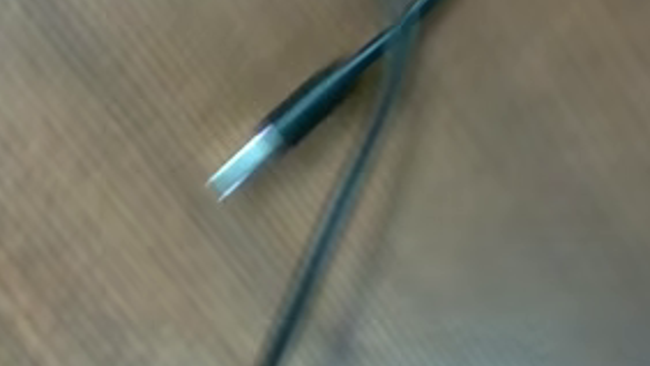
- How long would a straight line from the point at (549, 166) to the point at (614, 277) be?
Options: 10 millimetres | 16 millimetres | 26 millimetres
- 26 millimetres
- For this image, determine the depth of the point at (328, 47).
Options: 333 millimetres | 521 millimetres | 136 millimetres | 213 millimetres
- 136 millimetres
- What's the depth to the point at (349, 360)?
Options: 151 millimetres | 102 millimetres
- 151 millimetres
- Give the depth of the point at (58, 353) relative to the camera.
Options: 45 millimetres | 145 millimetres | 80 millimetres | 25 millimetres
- 145 millimetres
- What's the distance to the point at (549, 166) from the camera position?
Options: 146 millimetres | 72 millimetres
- 146 millimetres
